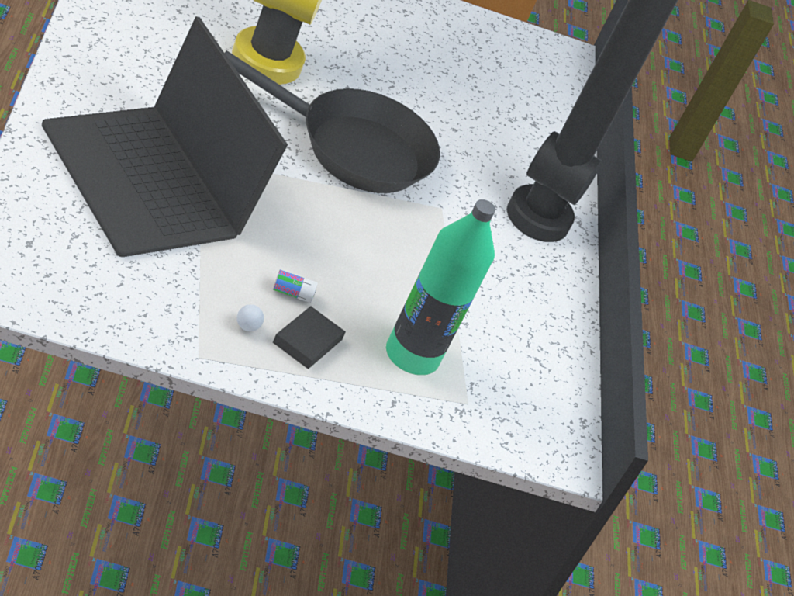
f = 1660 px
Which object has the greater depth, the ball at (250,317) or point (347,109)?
Point (347,109) is further.
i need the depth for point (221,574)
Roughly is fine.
It's 3.0 m away.
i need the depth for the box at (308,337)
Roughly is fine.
Its depth is about 2.5 m.
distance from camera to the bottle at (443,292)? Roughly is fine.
Somewhere near 2.4 m.
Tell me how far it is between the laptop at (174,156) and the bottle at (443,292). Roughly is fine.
approx 0.5 m
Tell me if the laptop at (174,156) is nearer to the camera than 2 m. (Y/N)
N
